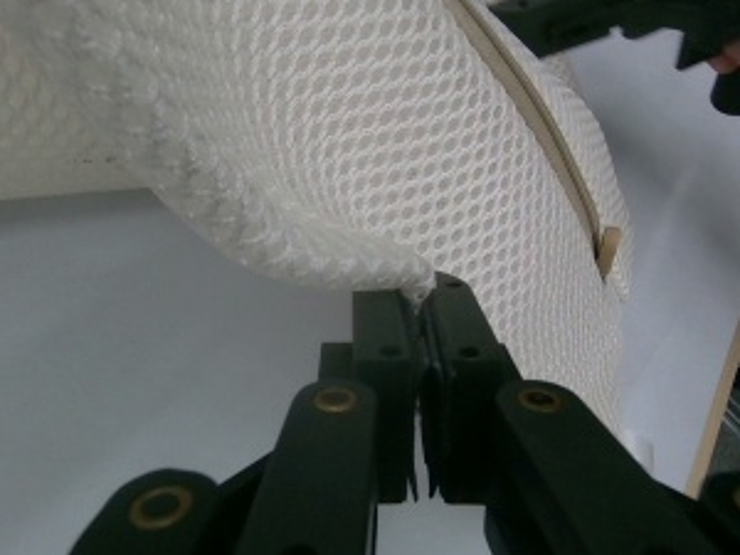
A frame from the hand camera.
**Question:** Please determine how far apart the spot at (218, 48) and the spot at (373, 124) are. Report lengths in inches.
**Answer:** 1.5

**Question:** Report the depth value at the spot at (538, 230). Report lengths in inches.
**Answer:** 6.0

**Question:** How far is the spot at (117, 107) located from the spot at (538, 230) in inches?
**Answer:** 4.6

